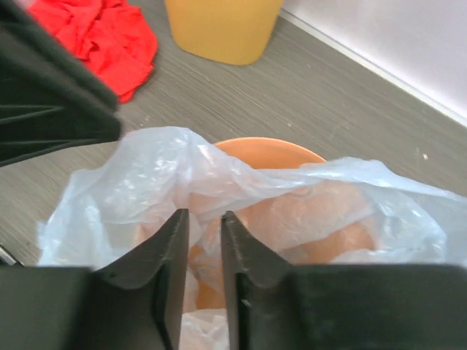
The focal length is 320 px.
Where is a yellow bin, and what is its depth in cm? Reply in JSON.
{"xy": [222, 28], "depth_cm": 55.1}
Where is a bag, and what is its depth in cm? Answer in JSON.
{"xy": [336, 211], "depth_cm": 29.9}
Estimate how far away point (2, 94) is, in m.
0.13
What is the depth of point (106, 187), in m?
0.25
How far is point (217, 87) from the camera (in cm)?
63.0
